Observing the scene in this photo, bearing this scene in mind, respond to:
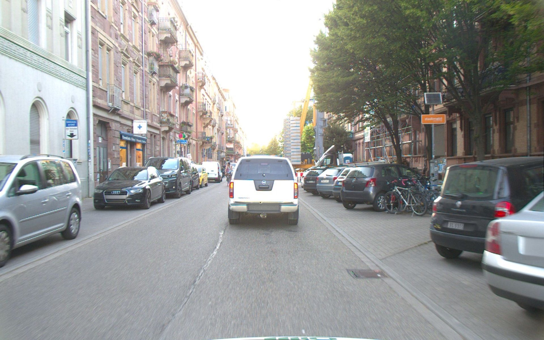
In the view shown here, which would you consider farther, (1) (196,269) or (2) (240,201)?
(2) (240,201)

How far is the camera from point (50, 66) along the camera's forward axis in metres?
17.1

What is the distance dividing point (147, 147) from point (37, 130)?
574 inches

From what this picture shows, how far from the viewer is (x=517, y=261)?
413 cm

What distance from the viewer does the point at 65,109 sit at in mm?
18340

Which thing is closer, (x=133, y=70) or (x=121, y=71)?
(x=121, y=71)

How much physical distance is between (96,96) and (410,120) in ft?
74.2

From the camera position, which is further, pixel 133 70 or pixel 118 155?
pixel 133 70

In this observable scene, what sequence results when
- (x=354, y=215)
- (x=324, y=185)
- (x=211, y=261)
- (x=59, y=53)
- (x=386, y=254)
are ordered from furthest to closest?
(x=324, y=185)
(x=59, y=53)
(x=354, y=215)
(x=386, y=254)
(x=211, y=261)

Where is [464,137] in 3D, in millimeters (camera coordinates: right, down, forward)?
(11097, -1658, 27053)

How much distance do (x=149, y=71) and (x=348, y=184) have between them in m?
20.9

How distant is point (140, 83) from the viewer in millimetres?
30002

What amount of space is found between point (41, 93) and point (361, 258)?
13.7m

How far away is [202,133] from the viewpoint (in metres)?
57.3

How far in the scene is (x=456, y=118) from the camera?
1119 inches

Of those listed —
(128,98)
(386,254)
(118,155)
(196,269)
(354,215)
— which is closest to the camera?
(196,269)

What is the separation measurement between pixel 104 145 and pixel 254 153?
13341 millimetres

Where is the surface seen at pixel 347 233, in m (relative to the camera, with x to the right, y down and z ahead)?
(1.64, 1.45, 10.56)

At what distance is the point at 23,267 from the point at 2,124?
9.02 metres

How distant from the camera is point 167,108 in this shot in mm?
38728

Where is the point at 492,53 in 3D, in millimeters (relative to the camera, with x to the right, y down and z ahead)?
(7148, -3586, 15125)

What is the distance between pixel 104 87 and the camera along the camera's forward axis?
74.1 ft

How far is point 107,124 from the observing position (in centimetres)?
2358
